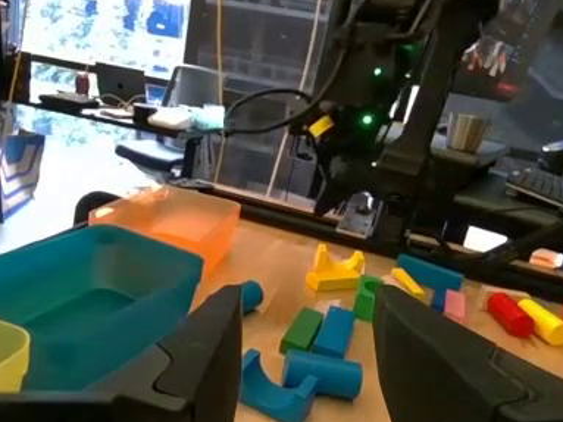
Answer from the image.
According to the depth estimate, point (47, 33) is 3.35 m from the camera.
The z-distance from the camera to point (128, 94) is 2.42 m.
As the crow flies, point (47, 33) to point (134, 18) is 0.65 m.
